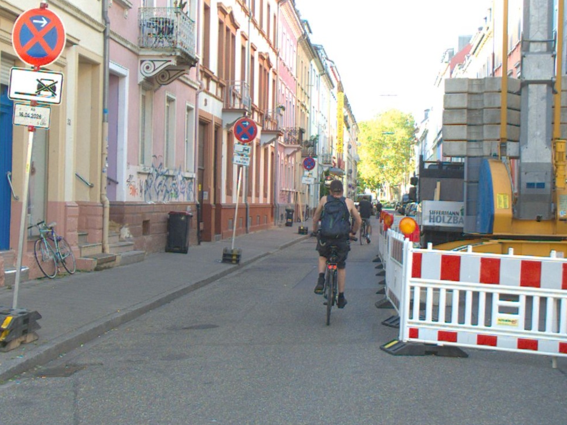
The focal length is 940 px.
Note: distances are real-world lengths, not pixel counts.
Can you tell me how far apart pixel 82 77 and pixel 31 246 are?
14.3 ft

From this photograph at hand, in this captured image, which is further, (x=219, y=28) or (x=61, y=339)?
(x=219, y=28)

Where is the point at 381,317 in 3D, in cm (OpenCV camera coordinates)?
(131, 134, 1264)

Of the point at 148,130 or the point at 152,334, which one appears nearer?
the point at 152,334

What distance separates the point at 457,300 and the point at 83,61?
29.6 feet

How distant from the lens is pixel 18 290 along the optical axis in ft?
44.8

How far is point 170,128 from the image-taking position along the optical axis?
25.7 m

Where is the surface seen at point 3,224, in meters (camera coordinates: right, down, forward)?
(-4.48, 0.18, 15.01)

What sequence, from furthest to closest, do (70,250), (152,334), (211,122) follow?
(211,122), (70,250), (152,334)

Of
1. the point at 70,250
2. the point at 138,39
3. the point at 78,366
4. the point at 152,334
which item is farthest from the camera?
the point at 138,39

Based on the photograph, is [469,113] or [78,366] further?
[469,113]

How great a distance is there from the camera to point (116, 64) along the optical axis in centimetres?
1983

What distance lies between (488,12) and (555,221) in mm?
45841

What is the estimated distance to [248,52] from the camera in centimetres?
3884

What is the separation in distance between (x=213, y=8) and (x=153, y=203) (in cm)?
995

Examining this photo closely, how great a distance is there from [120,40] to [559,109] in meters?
9.15

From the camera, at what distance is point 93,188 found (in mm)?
18937

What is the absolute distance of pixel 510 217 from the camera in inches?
642

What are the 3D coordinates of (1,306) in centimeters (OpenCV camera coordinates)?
(-357, 114, 1188)

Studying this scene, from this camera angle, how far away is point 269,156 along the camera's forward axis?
1834 inches

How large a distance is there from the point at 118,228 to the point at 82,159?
92.4 inches

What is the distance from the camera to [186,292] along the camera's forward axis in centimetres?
1628

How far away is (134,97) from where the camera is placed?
21531 millimetres
